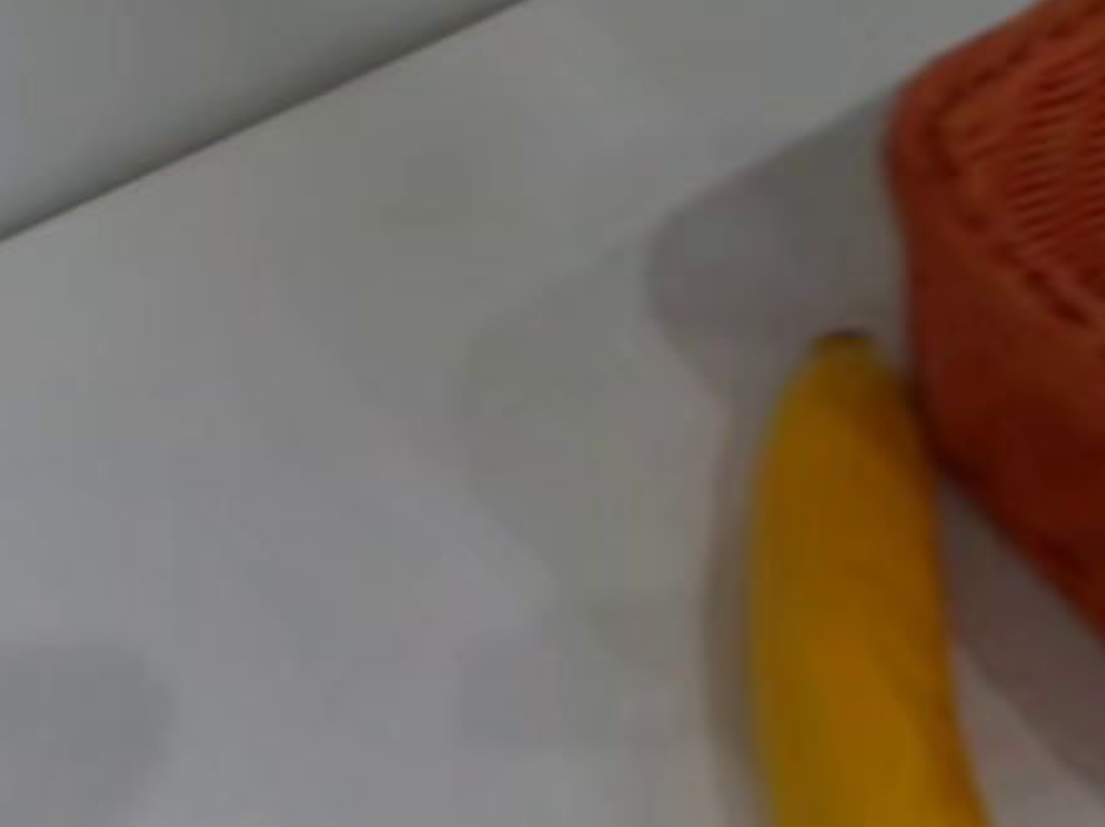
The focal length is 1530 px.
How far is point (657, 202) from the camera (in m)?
0.411
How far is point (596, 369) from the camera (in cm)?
38.2
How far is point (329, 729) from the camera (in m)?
0.328
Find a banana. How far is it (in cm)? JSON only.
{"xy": [851, 651], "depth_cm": 31.1}
